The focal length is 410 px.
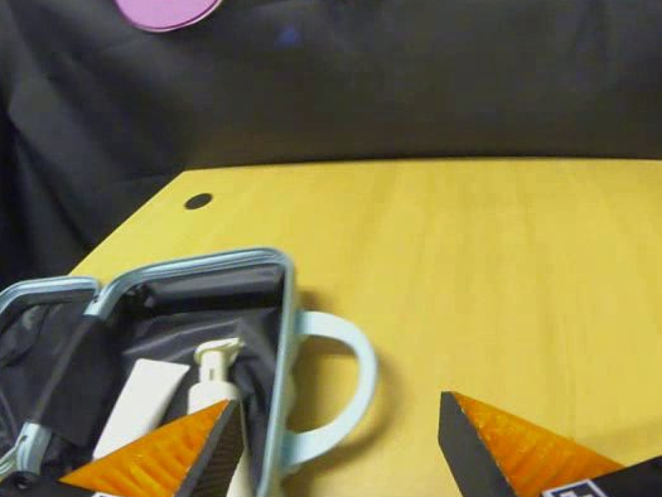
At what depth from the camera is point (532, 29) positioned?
45.2 centimetres

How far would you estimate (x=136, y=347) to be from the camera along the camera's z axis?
1.312 feet

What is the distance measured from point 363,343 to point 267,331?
0.121 meters

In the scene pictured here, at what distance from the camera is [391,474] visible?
10.43 inches

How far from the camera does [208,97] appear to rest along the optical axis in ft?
2.156

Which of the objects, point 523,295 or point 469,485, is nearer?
point 469,485

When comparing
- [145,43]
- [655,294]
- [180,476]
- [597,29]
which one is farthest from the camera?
[145,43]

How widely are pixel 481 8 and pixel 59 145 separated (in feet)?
2.978

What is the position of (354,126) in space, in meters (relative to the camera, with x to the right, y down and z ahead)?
(0.040, -0.227, 0.639)

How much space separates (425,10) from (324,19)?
6.01 inches

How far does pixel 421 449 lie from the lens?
0.913 ft

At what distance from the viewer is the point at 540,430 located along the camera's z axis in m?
0.107

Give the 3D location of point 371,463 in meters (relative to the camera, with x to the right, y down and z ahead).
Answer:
(0.031, 0.193, 0.277)

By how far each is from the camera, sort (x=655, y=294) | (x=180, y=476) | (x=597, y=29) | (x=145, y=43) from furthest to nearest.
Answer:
(x=145, y=43), (x=597, y=29), (x=655, y=294), (x=180, y=476)

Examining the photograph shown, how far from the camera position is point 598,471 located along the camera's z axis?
7.7cm

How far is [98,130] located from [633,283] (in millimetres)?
1001

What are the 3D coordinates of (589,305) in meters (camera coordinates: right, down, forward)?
(0.263, 0.069, 0.348)

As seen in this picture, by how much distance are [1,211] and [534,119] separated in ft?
3.696

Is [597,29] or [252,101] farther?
[252,101]

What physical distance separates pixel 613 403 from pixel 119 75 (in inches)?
36.86

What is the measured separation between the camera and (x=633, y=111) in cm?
48.0

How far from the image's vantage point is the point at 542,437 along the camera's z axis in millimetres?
103
